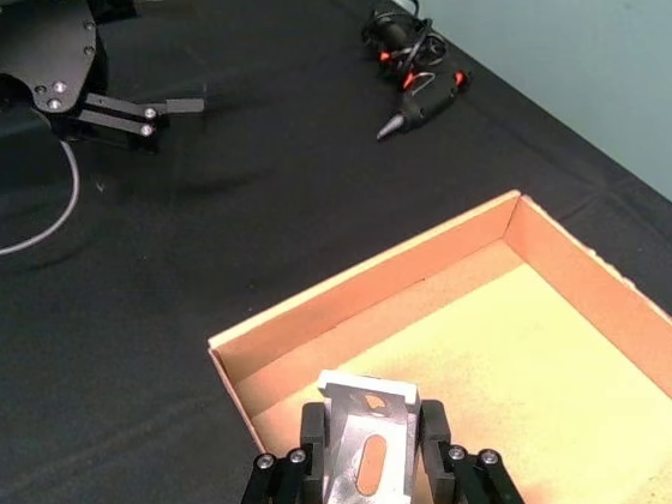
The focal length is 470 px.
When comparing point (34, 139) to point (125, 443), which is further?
point (34, 139)

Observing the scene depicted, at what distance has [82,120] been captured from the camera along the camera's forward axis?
0.227 meters

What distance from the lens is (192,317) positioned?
0.887 ft

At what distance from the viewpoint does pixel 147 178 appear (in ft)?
1.115

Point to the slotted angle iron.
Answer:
(369, 409)

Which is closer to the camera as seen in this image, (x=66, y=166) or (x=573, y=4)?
(x=66, y=166)

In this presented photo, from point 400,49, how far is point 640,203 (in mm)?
222

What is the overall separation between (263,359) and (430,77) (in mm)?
272

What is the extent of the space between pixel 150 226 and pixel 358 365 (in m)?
0.166

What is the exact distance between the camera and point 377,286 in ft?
0.866

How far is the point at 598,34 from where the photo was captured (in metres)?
0.623

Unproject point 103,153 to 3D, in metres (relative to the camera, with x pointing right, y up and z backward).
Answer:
(-0.175, 0.075, -0.355)

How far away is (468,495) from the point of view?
123 mm

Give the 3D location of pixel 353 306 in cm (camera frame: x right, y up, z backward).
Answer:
(1.0, -3.0, -26.3)

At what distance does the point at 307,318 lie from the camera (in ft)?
0.804

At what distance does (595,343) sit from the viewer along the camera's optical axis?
265 mm

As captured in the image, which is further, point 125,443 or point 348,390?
point 125,443

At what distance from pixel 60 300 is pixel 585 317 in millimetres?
307
